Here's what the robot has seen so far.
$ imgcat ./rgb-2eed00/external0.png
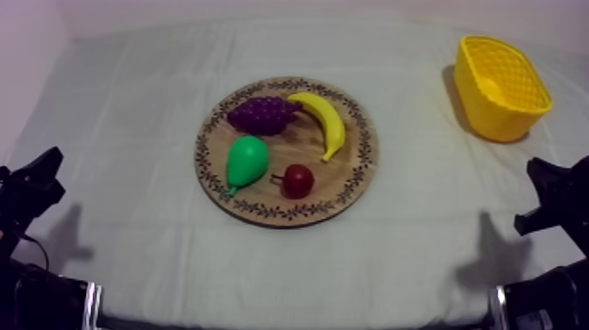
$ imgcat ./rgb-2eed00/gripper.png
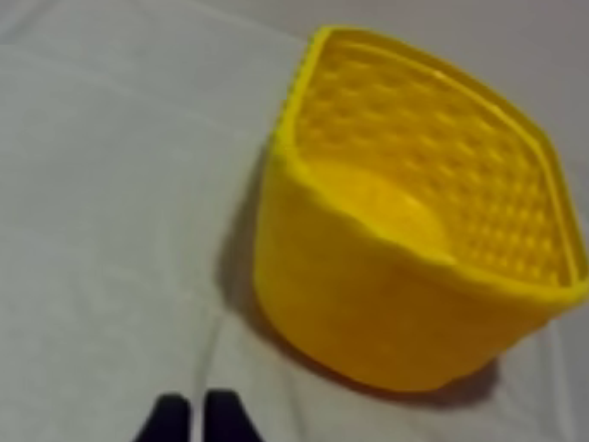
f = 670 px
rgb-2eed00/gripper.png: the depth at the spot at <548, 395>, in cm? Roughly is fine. 40
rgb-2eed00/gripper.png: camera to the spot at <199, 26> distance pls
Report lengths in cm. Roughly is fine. 58
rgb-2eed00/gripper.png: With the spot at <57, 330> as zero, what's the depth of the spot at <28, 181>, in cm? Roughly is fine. 6
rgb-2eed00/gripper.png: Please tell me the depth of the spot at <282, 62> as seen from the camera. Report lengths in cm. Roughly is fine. 58
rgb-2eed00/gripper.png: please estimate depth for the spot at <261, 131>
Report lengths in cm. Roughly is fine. 49
